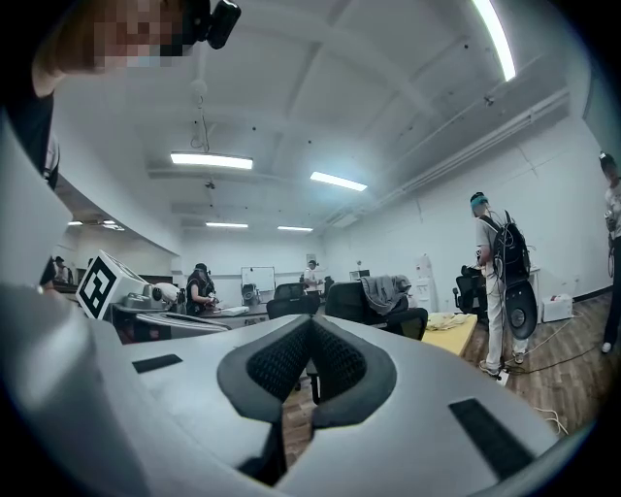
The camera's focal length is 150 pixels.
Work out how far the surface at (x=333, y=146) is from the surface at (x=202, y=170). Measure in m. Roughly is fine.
3.0

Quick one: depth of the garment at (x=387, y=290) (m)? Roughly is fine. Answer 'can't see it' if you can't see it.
0.4

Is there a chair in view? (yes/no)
yes

